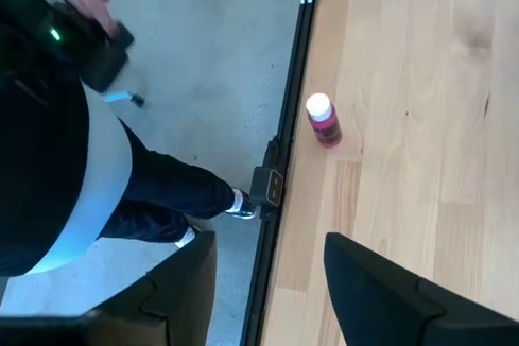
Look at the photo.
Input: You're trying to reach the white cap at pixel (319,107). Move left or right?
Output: right
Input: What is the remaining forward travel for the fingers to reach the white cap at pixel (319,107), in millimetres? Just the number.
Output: 308
